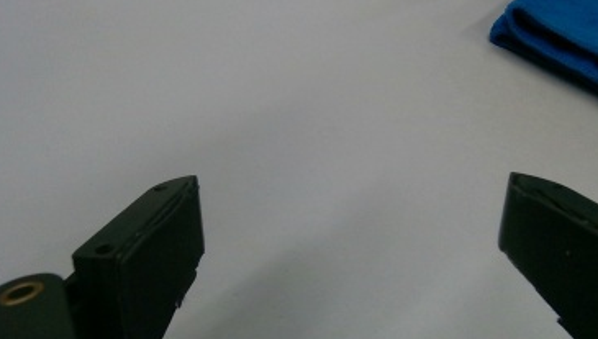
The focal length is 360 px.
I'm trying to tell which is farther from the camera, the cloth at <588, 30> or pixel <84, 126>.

The cloth at <588, 30>.

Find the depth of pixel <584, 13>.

0.252 m.

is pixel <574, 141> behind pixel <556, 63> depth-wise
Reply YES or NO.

NO.

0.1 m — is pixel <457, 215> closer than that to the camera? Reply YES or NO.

NO.

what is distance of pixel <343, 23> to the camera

0.245 m.

